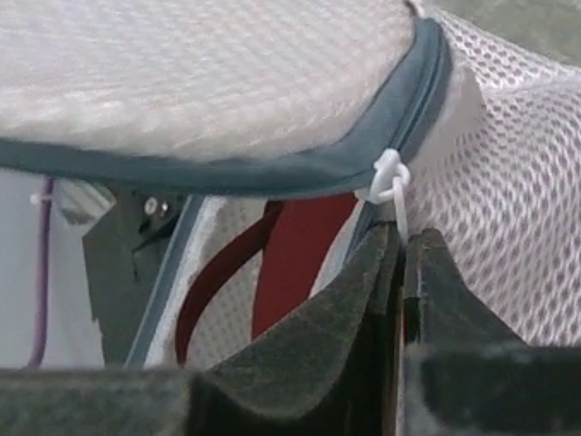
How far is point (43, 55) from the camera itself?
134mm

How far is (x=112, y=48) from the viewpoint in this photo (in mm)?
137

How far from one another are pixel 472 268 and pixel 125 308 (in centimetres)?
33.9

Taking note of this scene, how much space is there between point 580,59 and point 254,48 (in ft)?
0.667

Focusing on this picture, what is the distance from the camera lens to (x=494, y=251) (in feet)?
0.493

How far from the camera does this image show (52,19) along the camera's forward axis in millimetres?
138

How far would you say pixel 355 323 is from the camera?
0.304 ft

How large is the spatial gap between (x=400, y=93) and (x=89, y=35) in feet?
0.189

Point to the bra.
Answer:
[304, 239]

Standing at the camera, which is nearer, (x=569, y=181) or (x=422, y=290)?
(x=422, y=290)

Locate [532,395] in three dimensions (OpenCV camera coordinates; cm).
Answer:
(1.1, 0.8, 3.2)

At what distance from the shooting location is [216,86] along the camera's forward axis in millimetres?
137

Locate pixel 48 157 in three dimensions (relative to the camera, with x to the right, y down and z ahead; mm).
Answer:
(-37, -10, 127)

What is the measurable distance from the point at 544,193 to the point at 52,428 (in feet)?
0.450

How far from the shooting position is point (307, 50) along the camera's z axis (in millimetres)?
146

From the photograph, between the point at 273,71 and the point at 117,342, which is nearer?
the point at 273,71

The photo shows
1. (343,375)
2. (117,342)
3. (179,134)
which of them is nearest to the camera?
(343,375)

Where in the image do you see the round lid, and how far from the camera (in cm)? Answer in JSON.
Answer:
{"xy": [41, 18], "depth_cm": 13.8}

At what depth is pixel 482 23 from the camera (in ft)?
1.119
